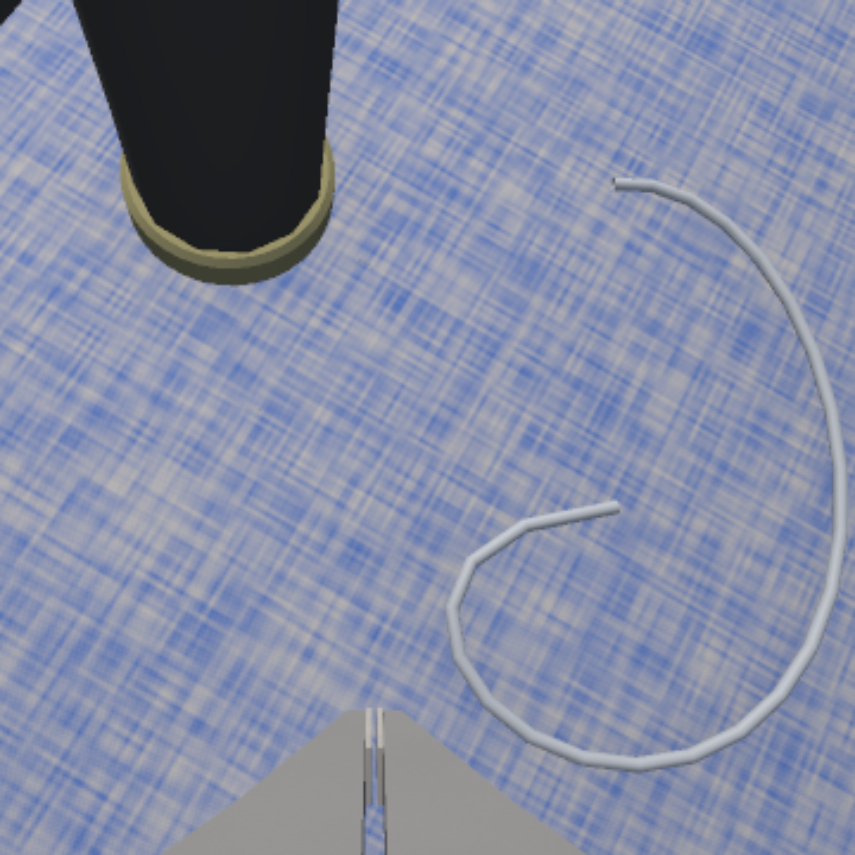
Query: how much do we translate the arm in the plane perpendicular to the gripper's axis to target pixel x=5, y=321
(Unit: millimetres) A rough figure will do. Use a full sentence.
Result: Move 151 mm left and 85 mm up to align with pixel x=5, y=321.
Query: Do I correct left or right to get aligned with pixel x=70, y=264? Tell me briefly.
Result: Left!
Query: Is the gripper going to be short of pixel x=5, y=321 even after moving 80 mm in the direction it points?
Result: Yes
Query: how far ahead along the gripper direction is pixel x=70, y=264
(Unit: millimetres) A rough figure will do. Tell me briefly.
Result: Pixel x=70, y=264: 215 mm.
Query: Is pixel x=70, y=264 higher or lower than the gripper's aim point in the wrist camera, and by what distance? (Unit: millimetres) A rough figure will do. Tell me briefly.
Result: Around 109 mm up, I think.
